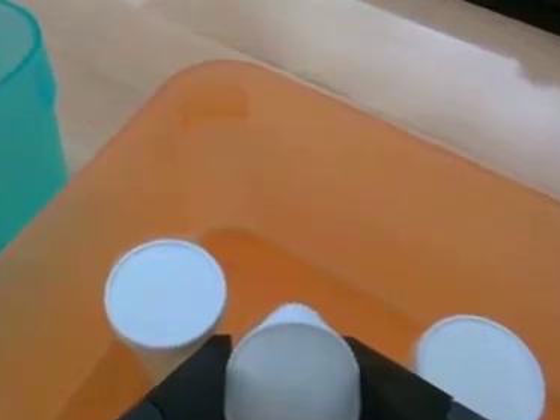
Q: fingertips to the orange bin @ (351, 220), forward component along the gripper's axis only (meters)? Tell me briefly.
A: 0.062 m or so.
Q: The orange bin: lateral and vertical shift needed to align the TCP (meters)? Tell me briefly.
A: 0.027 m right and 0.015 m up should do it.
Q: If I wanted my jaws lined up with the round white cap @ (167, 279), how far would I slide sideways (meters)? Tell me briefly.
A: Estimate: 0.025 m left.
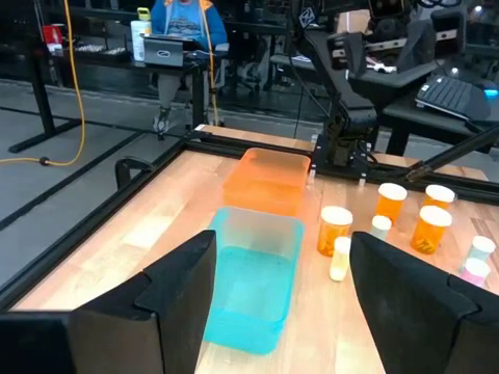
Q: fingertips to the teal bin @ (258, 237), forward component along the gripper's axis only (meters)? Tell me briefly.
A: 0.359 m or so.
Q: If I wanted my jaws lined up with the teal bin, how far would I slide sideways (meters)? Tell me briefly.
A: Estimate: 0.004 m left.
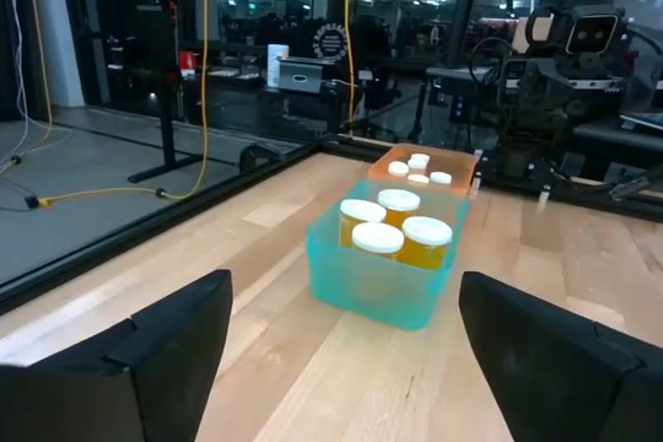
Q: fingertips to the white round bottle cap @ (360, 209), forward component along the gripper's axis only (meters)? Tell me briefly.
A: 0.278 m or so.
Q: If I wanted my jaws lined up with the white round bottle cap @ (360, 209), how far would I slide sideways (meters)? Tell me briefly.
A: Estimate: 0.038 m right.
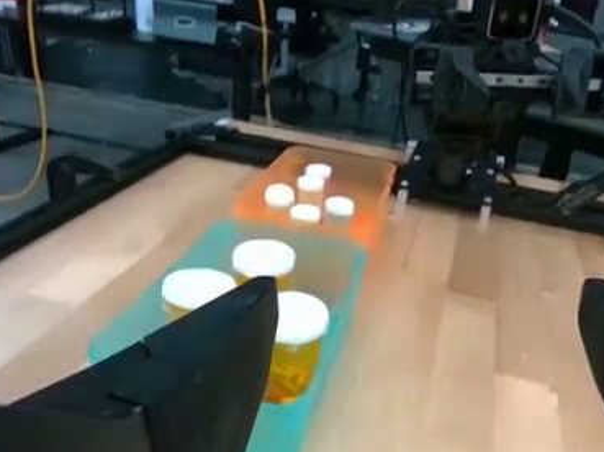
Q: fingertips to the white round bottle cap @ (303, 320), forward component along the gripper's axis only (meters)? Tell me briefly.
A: 0.193 m or so.
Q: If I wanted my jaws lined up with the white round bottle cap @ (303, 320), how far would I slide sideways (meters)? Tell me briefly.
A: Estimate: 0.058 m left.
